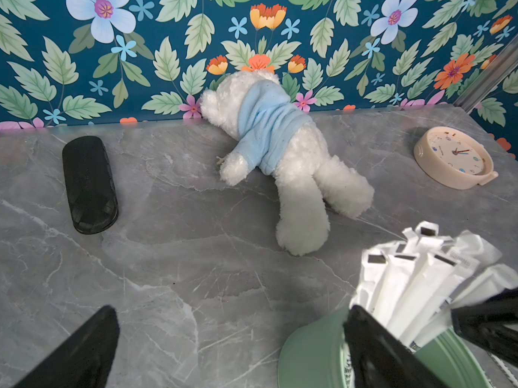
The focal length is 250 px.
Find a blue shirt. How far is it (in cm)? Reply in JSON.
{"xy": [271, 120], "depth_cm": 37.4}
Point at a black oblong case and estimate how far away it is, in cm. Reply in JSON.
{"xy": [86, 167], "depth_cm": 37.7}
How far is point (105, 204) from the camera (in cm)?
34.8
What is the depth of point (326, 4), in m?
0.416
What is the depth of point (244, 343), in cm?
30.0
